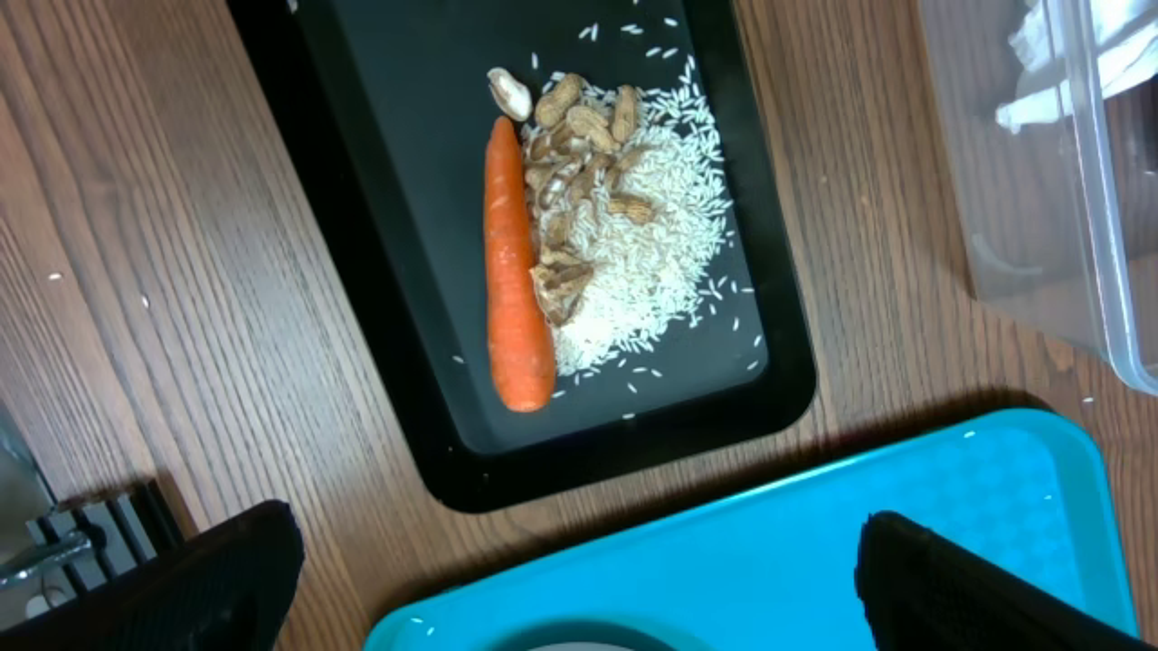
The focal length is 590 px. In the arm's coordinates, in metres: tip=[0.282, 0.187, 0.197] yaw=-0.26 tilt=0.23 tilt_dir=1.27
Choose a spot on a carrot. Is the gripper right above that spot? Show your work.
Carrot: at (520, 342)
Where the gripper would land: (576, 313)
Offset right in the picture ≈ -0.026 m
Offset up in the picture ≈ -0.013 m
Picture right, in the arm's axes = (cos(yaw), sin(yaw)) = (cos(-0.26), sin(-0.26)) = (0.966, -0.257)
Picture up, in the arm's axes = (-sin(yaw), cos(yaw)) = (0.257, 0.966)
Move = offset right × picture right + offset up × picture up = -0.026 × (0.966, -0.257) + (-0.013) × (0.257, 0.966) = (-0.028, -0.006) m
Goal = tip + move = (0.282, 0.187) + (-0.028, -0.006) = (0.254, 0.181) m
Length of the move = √((-0.028)² + (-0.006)²) = 0.029 m
Lined up (within 0.02 m)? 0.029 ≥ 0.02, so no
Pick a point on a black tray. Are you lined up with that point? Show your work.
Black tray: at (371, 66)
Where the gripper would land: (576, 313)
Offset right in the picture ≈ -0.094 m
Offset up in the picture ≈ 0.109 m
Picture right, in the arm's axes = (cos(yaw), sin(yaw)) = (cos(-0.26), sin(-0.26)) = (0.966, -0.257)
Picture up, in the arm's axes = (-sin(yaw), cos(yaw)) = (0.257, 0.966)
Move = offset right × picture right + offset up × picture up = -0.094 × (0.966, -0.257) + 0.109 × (0.257, 0.966) = (-0.063, 0.129) m
Goal = tip + move = (0.282, 0.187) + (-0.063, 0.129) = (0.219, 0.316) m
Length of the move = √((-0.063)² + 0.129²) = 0.144 m
Lined up (within 0.02 m)? 0.144 ≥ 0.02, so no
